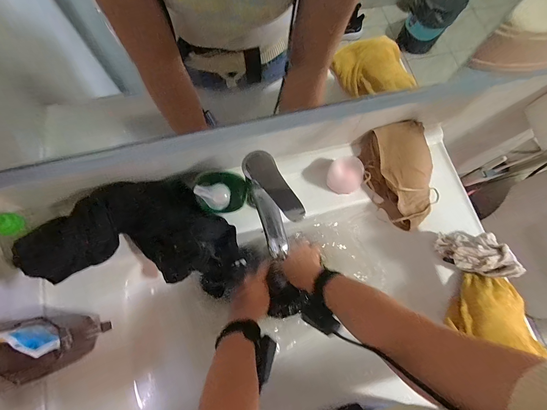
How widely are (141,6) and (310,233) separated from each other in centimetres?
46.9

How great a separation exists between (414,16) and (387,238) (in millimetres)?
1434

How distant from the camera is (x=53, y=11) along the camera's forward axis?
0.687 m

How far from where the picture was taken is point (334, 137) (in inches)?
21.68

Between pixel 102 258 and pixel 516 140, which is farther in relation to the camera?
pixel 516 140

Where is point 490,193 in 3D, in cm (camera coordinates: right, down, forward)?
(95.7, -5.1, 120.0)

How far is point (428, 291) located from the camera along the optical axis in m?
0.514

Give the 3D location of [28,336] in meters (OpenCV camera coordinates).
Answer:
(-0.295, 0.159, 0.328)

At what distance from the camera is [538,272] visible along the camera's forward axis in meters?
1.164

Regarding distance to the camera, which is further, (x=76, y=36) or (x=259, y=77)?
(x=76, y=36)

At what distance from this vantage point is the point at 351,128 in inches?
21.15

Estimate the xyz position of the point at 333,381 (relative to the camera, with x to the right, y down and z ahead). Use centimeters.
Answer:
(9.9, 29.3, 45.0)

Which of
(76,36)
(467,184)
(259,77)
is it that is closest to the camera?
(259,77)

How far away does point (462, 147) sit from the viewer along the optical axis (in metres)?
1.151

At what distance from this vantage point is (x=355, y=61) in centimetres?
58.5

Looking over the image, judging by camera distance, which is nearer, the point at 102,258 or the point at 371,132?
the point at 102,258

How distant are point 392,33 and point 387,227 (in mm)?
1499

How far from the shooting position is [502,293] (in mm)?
450

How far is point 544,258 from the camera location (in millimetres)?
1107

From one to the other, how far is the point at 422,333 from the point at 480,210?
126.3 cm

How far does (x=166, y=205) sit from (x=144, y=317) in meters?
0.213

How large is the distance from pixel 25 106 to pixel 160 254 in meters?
0.384

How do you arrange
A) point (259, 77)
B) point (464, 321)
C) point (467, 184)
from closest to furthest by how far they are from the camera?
point (464, 321) < point (259, 77) < point (467, 184)
